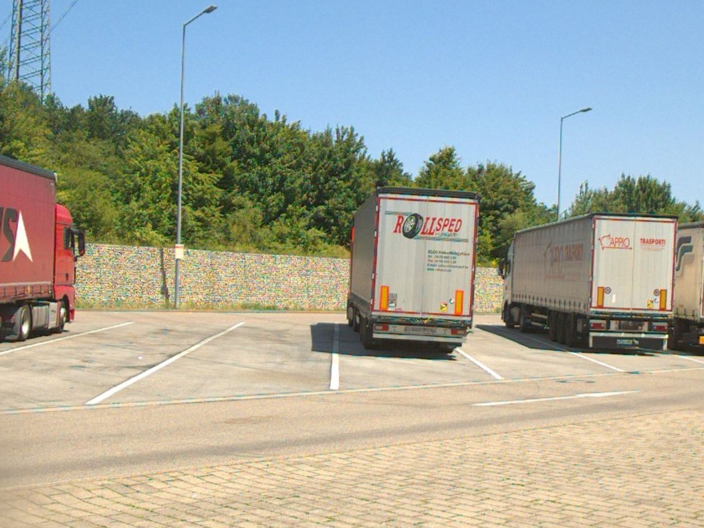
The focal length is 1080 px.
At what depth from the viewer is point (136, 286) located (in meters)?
47.2

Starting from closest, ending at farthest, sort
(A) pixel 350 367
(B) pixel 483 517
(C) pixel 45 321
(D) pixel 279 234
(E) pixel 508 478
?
(B) pixel 483 517 < (E) pixel 508 478 < (A) pixel 350 367 < (C) pixel 45 321 < (D) pixel 279 234

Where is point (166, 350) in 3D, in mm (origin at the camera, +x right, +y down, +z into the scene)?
(-4349, 1947, 25366)

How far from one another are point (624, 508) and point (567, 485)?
73cm

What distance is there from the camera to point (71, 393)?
1644 centimetres

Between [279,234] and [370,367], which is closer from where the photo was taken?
[370,367]

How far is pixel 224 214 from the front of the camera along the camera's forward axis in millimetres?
55891

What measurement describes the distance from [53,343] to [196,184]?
92.5ft

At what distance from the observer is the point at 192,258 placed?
163ft

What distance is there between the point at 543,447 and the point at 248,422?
4.21m

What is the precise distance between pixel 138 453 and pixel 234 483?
2.60 meters

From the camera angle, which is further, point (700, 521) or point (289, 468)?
point (289, 468)

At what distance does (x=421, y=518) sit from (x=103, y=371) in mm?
13848

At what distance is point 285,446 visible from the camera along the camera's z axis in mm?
10856

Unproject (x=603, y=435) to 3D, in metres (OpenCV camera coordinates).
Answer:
(2.70, 1.75, 11.53)

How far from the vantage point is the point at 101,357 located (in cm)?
2261

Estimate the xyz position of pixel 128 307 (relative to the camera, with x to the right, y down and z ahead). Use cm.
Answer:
(-945, 178, 4578)

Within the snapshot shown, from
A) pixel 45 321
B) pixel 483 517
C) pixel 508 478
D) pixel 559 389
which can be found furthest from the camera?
pixel 45 321

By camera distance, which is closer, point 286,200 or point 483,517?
point 483,517

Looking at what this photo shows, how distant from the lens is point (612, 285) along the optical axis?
3205 centimetres

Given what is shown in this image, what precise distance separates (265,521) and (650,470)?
396 cm

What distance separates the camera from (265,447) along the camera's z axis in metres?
10.9

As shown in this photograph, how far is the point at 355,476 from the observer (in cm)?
847
